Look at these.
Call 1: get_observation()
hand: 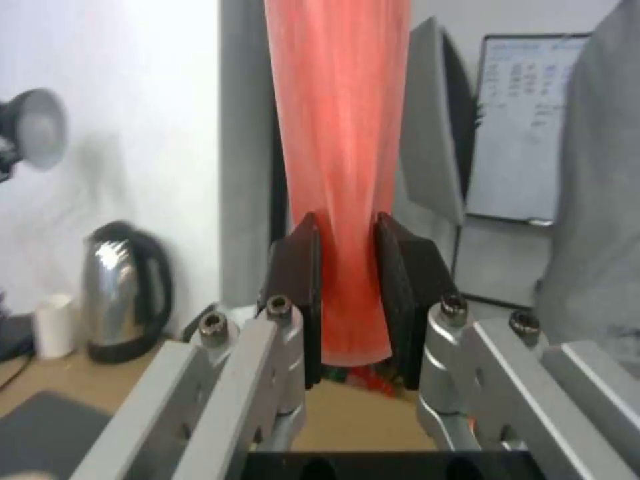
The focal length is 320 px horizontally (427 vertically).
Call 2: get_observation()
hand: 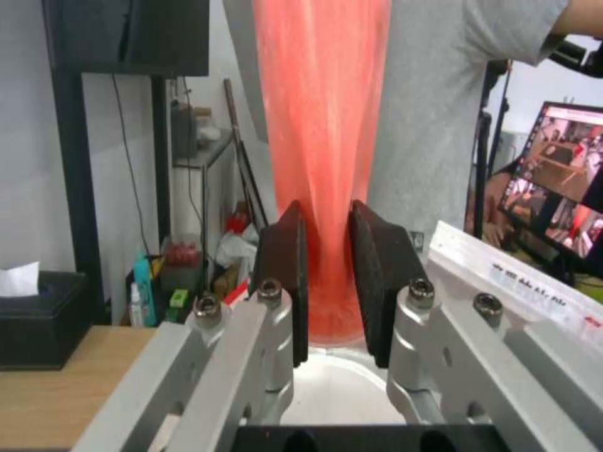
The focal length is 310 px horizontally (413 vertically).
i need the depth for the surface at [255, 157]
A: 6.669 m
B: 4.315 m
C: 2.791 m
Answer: C
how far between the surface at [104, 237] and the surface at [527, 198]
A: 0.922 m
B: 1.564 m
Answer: B
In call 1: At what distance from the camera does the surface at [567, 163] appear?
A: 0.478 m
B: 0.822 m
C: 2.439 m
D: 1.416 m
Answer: B
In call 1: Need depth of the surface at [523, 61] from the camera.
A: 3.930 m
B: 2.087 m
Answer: B
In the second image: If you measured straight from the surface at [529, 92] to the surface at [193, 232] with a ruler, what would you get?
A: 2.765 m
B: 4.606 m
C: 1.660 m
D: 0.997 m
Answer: A
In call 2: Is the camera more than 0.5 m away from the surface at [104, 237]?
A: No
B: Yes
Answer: B
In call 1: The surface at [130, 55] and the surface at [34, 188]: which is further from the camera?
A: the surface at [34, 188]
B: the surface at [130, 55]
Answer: A
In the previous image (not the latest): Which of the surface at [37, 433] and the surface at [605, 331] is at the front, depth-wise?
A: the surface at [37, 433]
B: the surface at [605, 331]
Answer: A
